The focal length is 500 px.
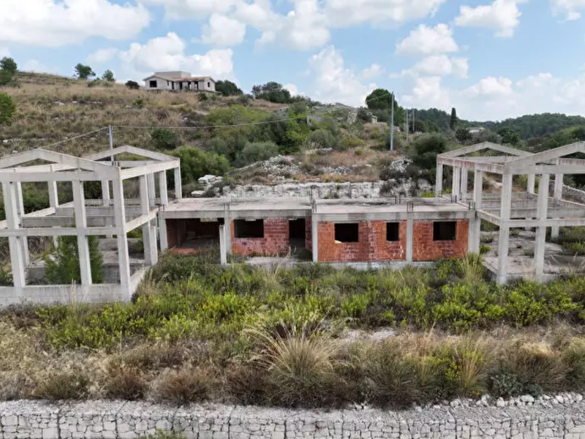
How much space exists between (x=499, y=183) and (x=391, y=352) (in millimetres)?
21730

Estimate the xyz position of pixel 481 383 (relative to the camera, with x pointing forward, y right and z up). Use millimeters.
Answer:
(8051, 3155, -2738)

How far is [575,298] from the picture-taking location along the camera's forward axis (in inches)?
441

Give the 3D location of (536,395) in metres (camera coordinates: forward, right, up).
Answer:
(7.87, 4.01, -2.89)

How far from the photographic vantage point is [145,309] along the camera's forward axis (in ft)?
36.7

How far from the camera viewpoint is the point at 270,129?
3908 cm

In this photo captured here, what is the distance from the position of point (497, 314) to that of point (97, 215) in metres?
11.2

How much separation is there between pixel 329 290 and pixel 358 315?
127 centimetres

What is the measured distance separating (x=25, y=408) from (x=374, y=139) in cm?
3681

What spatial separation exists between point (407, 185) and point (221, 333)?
19.7 meters

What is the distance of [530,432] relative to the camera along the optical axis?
744 centimetres

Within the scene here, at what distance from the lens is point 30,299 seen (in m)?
11.9

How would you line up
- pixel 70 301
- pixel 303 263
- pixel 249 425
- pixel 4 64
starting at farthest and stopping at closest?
pixel 4 64 → pixel 303 263 → pixel 70 301 → pixel 249 425

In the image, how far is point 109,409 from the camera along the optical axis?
7858 mm

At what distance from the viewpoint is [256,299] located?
37.3ft

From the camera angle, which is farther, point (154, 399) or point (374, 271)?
point (374, 271)

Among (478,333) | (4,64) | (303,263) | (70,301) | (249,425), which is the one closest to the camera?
(249,425)

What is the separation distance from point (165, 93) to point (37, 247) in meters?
41.4

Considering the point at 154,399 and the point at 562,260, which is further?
the point at 562,260

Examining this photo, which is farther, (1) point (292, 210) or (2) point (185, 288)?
(1) point (292, 210)

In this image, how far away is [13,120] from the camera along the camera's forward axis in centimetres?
4065

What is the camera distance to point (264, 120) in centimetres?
4293

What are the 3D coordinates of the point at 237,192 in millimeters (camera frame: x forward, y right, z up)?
(26443, -2831, 1409)
